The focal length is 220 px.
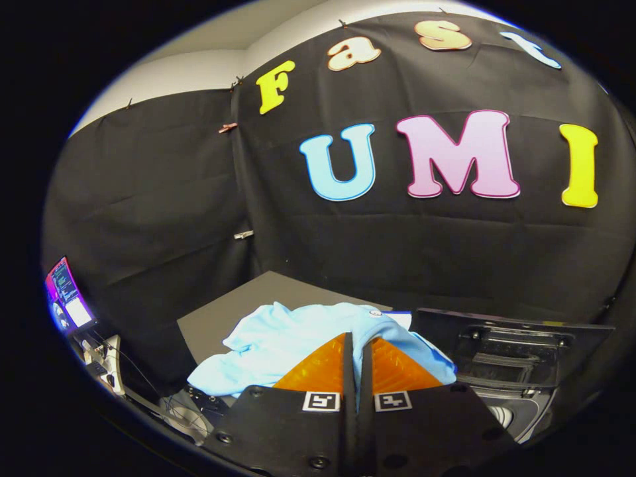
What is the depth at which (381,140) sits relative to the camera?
642 mm

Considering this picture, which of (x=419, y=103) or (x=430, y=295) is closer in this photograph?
(x=419, y=103)

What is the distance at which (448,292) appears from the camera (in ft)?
2.208

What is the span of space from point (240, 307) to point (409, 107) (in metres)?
0.797

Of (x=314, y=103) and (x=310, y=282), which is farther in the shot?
(x=310, y=282)

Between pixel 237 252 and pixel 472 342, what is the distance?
110.7 centimetres

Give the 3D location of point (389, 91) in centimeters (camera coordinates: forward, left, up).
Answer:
(54.6, -20.7, 58.1)

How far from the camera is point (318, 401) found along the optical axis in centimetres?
5.9

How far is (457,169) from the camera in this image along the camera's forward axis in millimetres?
526

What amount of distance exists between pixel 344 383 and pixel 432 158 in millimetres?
697

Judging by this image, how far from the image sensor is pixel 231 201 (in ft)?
3.543

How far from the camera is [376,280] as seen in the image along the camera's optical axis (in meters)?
0.850

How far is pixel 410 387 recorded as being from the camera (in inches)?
2.56

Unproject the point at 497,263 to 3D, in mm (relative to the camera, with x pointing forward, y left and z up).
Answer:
(524, -577, -89)

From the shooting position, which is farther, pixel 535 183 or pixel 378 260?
pixel 378 260

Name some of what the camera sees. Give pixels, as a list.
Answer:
- light-blue shirt (275, 347)
- washer (514, 371)

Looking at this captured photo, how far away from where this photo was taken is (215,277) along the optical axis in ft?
3.385

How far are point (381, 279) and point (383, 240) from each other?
0.635 feet
